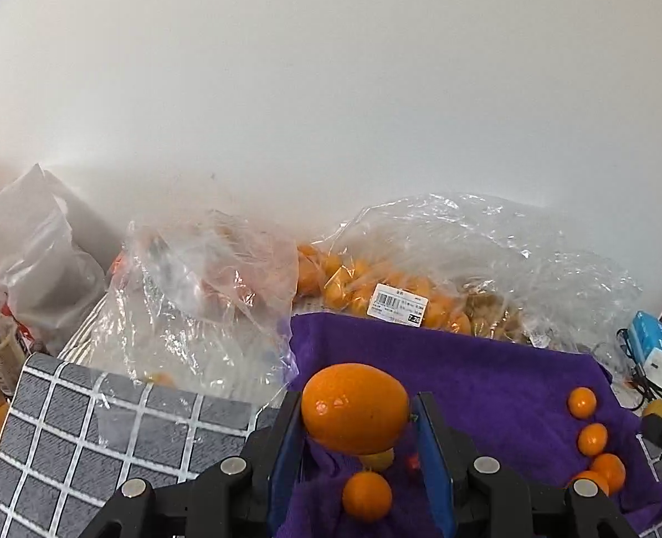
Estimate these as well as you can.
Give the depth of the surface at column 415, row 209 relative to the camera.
35.1 cm.

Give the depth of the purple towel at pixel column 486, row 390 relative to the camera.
28.6 cm.

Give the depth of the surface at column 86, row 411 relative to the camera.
18.9 cm.

